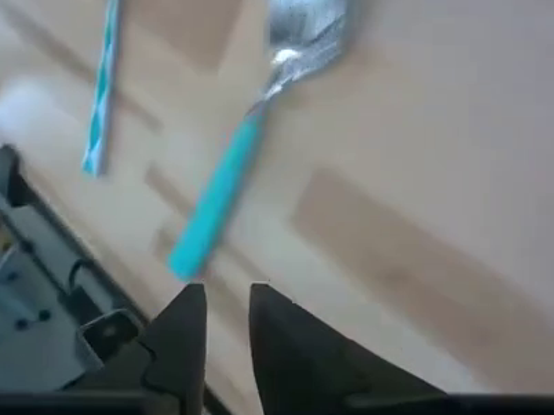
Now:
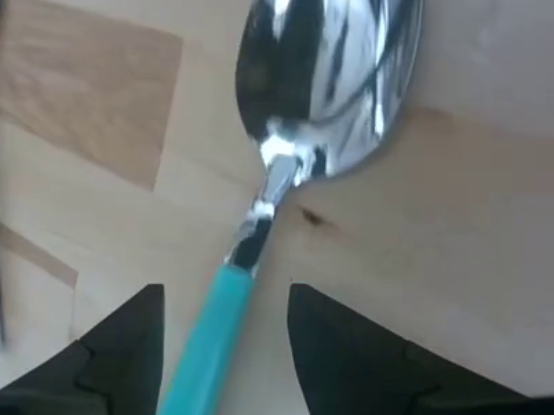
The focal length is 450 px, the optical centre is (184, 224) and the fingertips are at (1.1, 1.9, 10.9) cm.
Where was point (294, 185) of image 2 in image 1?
[291, 79]
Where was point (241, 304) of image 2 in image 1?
[250, 141]
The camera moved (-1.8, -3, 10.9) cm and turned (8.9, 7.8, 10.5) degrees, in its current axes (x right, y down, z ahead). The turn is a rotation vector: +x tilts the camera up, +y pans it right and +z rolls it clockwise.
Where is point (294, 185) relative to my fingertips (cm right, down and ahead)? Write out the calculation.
Same point in image 1: (291, 79)
Lens distortion: small
Without the rotation = (291, 79) rotated by (-8.9, -7.8, -10.5) degrees = (205, 144)
Disparity in x = 205 - 294 = -89 px
Pixels from centre = 205 - 184 = 21 px
Depth = (focal length × move right - pixels from centre × move ahead) / disparity = (450 × (-1.8) - 21 × 10.9) / (-89) = (-810 - 228.9) / (-89) = -1038.9 / (-89) = 11.7 cm
Right of the camera = (x - centre x) × depth / focal length = (294 - 184) × 11.7 / 450 = 2.9 cm
Down from the camera = (y - centre y) × depth / focal length = (185 - 224) × 11.7 / 450 = -1.0 cm
Offset = (right, down, depth) - fingertips = (2.9, -1.0, 11.7) - (1.1, 1.9, 10.9) = (1.8, -2.9, 0.8) cm
Would the fingertips close on that exact spot? no
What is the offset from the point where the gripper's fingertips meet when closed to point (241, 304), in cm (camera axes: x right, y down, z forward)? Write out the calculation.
Same point in image 1: (250, 141)
Lens distortion: small
Without the rotation = (250, 141) rotated by (-8.9, -7.8, -10.5) degrees = (178, 207)
Disparity in y = 207 - 304 = -97 px
Pixels from centre = 207 - 224 = -17 px
Depth = (focal length × move down - pixels from centre × move ahead) / disparity = (450 × (-3) - (-17) × 10.9) / (-97) = (-1350 - (-185.3)) / (-97) = -1164.7 / (-97) = 12.0 cm
Right of the camera = (x - centre x) × depth / focal length = (241 - 184) × 12.0 / 450 = 1.5 cm
Down from the camera = (y - centre y) × depth / focal length = (304 - 224) × 12.0 / 450 = 2.1 cm
Offset = (right, down, depth) - fingertips = (1.5, 2.1, 12.0) - (1.1, 1.9, 10.9) = (0.4, 0.2, 1.1) cm
Would the fingertips close on that exact spot? maybe
